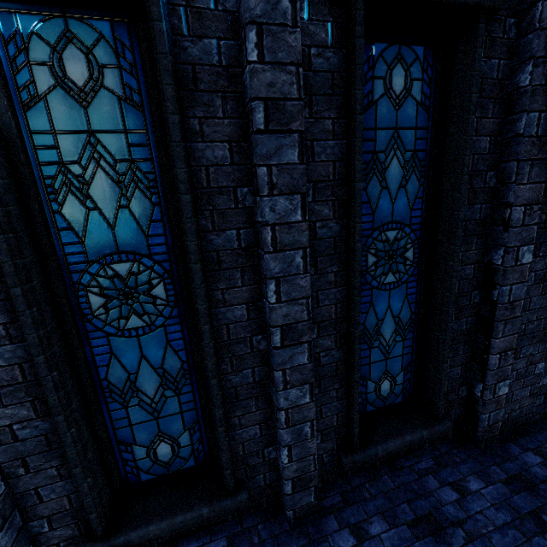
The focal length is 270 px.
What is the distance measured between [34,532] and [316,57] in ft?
17.4

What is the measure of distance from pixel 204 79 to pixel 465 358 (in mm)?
4665

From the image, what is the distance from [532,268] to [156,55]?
15.7 feet

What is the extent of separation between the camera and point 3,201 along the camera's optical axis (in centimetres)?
203

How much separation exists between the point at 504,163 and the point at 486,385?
2.93 m

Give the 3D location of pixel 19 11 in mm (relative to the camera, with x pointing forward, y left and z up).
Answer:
(2002, 1861, 1917)

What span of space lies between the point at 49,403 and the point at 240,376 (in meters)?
1.70

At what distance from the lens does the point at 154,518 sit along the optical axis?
9.81ft

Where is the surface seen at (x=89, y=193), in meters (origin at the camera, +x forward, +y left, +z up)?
(2.39, 1.61, 0.70)

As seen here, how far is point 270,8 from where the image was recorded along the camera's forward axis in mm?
2002

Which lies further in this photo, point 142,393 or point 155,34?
point 142,393

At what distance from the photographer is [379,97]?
9.55 feet

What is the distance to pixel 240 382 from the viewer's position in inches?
118

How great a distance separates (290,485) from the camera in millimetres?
3189

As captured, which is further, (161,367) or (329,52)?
(161,367)

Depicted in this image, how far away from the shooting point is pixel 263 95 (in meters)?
2.12

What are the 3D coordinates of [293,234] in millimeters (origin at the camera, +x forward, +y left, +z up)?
(2465, -181, 350)

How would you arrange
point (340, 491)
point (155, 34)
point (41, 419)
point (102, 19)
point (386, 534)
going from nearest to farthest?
point (155, 34)
point (102, 19)
point (41, 419)
point (386, 534)
point (340, 491)

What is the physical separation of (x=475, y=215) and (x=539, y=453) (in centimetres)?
364

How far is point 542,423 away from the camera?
4.44 metres

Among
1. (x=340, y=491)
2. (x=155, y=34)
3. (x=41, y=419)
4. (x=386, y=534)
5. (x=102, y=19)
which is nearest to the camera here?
(x=155, y=34)

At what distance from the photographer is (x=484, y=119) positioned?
10.0ft

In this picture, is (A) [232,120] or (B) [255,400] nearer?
(A) [232,120]
